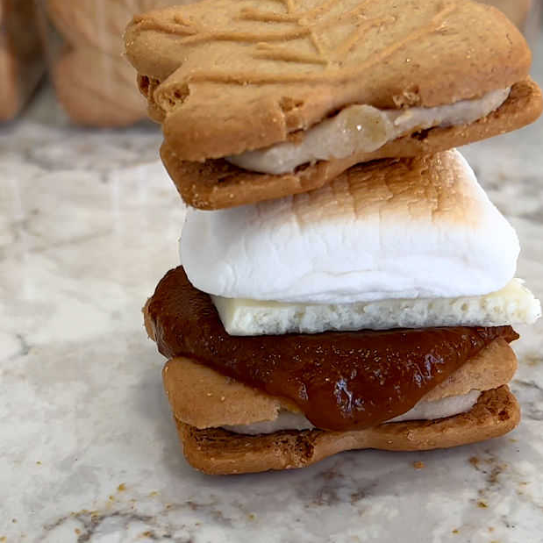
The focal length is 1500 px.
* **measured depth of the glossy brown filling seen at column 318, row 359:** 232 millimetres
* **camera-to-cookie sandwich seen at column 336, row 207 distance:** 228 millimetres
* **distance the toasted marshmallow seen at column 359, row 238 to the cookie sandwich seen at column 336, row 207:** 6 millimetres
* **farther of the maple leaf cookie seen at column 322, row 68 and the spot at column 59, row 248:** the spot at column 59, row 248
